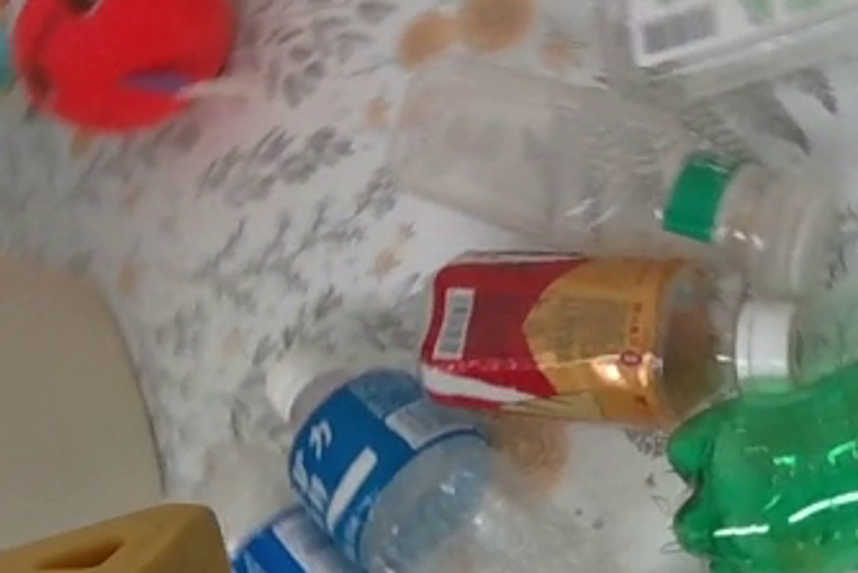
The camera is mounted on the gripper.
To come at the green bottle near (x=841, y=474) from its side facing the gripper, should you approach it from its left or right, in the camera's view?
Answer:
left
Copying the photo's arrangement of the green bottle near (x=841, y=474) and the white-capped bottle near (x=571, y=165) onto a shelf, which side would the white-capped bottle near (x=571, y=165) occupy, right or left?
Answer:
left
